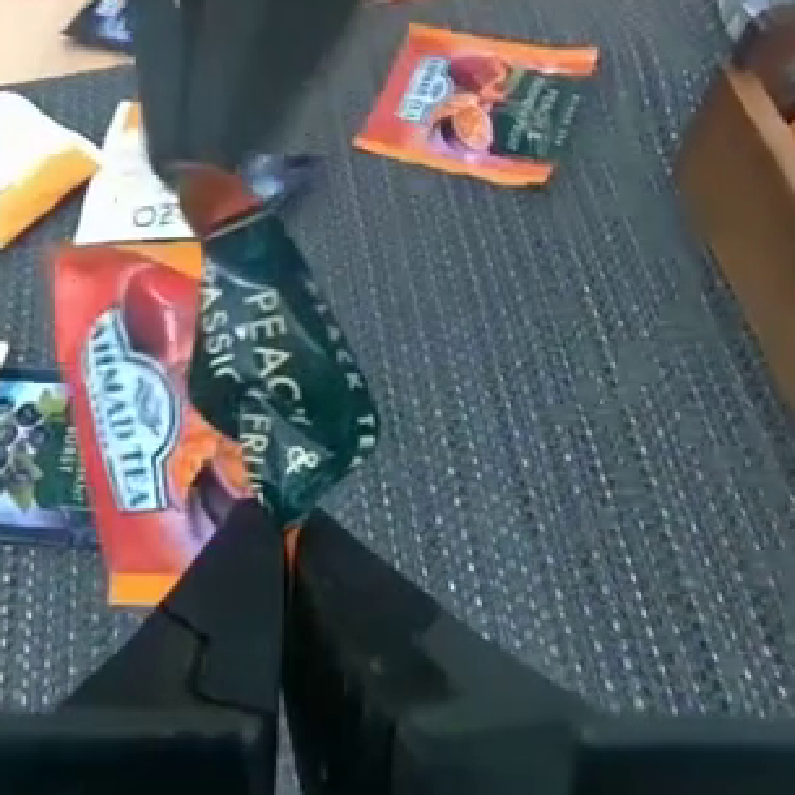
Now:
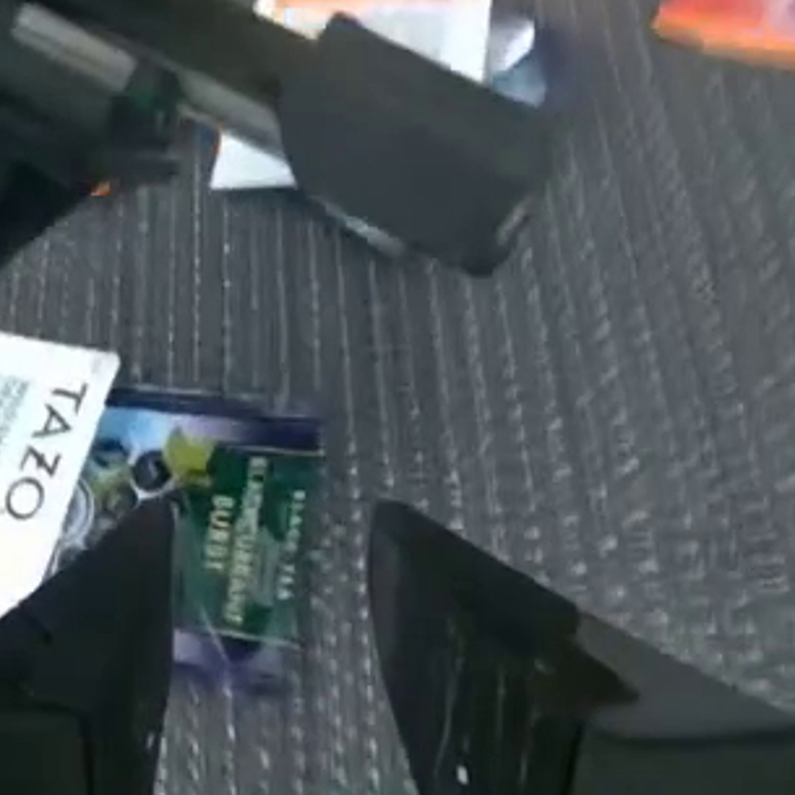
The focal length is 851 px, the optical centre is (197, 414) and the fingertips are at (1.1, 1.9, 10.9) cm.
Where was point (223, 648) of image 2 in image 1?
[71, 517]
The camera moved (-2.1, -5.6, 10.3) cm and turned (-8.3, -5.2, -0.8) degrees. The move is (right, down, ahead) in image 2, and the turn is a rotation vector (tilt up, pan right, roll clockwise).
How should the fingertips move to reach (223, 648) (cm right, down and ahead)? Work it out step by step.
Same point in image 1: (71, 517)
Lens distortion: small
Corrected for the turn = (71, 517) rotated by (8.3, 5.2, 0.8) degrees = (149, 392)
Parallax in y = 392 - 648 = -256 px
Pixels from centre = 392 - 414 = -22 px
Depth = (focal length * move down - pixels from centre * move ahead) / parallax = (851 * (-5.6) - (-22) * 10.3) / (-256) = (-4765.6 - (-226.6)) / (-256) = -4539 / (-256) = 17.7 cm
Right of the camera = (x - centre x) * depth / focal length = (223 - 197) * 17.7 / 851 = 0.5 cm
Down from the camera = (y - centre y) * depth / focal length = (648 - 414) * 17.7 / 851 = 4.9 cm
From the fingertips = (right, down, depth) - fingertips = (0.5, 4.9, 17.7) - (1.1, 1.9, 10.9) = (-0.6, 3.0, 6.8) cm
If I closed now, would that point be between the fingertips? no
